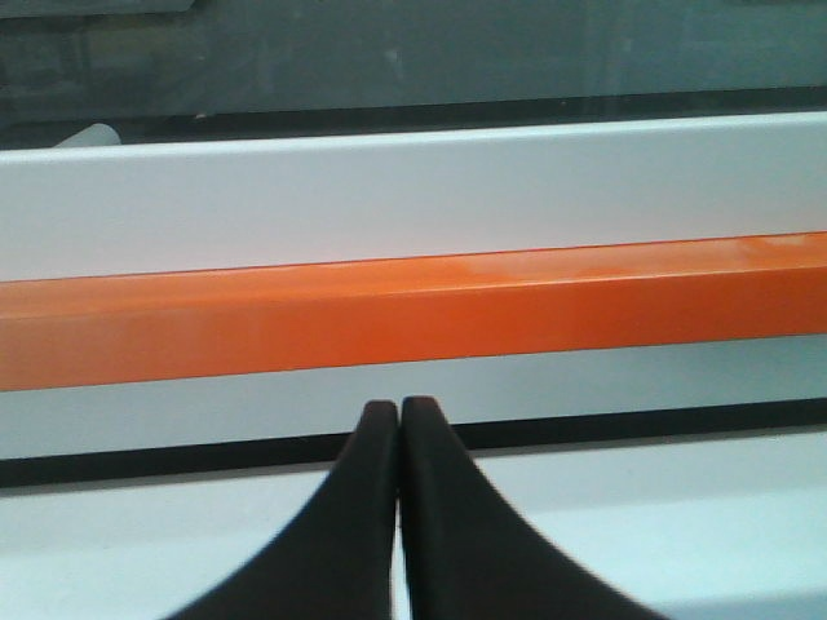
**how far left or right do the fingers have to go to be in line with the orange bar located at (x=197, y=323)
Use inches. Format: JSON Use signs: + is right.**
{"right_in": -2}

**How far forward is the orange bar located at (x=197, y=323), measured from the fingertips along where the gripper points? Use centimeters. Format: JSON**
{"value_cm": 5}

